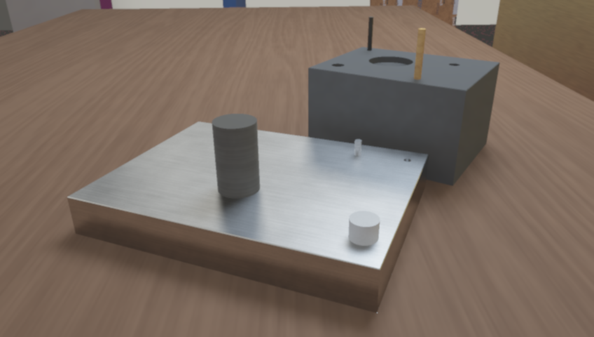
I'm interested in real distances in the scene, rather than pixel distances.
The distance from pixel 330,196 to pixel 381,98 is 118 mm.
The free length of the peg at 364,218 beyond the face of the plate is 12 mm.
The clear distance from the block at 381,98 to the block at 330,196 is 13 mm.
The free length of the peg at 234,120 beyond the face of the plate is 47 mm.
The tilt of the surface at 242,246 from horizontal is 90°.
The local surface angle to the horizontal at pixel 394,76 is 1°.
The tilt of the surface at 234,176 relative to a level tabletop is 90°.
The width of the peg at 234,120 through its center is 28 mm.
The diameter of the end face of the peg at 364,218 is 17 mm.
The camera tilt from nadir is 65°.
